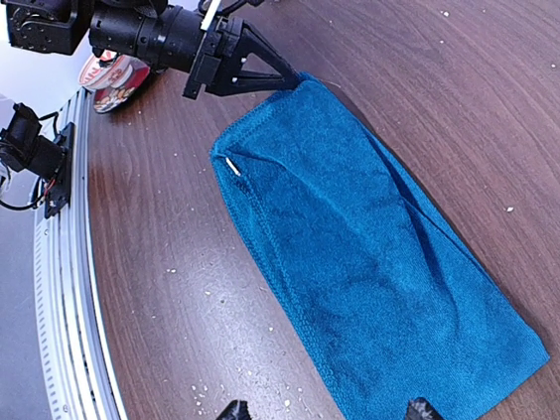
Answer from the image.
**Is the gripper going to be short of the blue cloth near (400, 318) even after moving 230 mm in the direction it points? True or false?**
false

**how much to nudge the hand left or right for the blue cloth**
right 53 mm

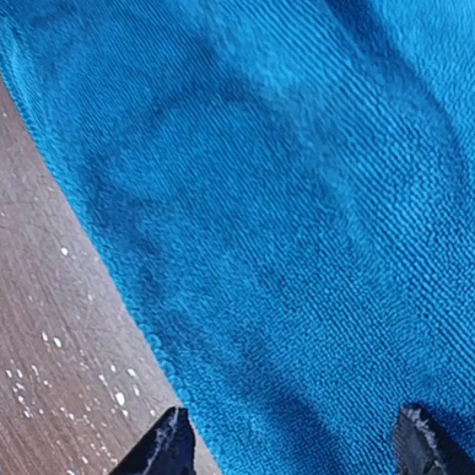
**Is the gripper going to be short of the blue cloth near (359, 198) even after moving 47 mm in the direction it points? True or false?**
false

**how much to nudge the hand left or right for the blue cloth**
right 14 mm

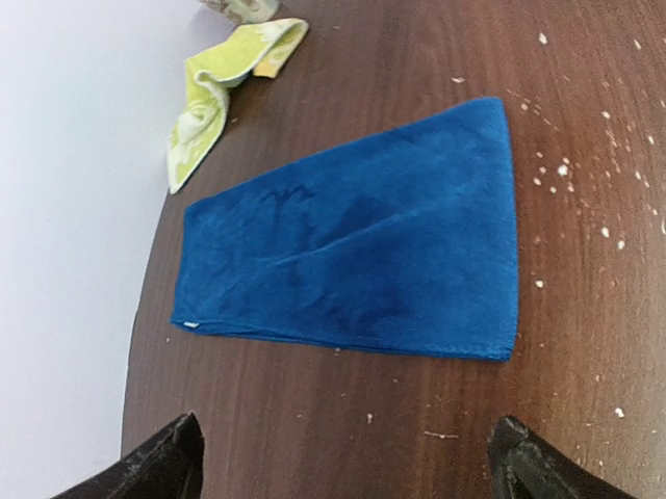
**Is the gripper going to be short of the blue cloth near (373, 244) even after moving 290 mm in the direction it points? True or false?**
false

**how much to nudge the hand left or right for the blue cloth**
right 16 mm

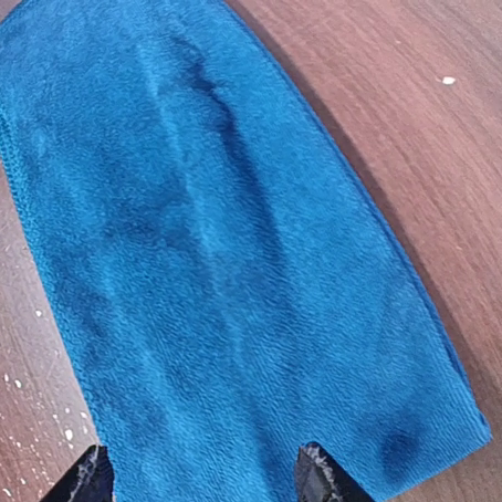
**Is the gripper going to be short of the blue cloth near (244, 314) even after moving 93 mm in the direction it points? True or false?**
false

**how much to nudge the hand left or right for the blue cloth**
right 14 mm

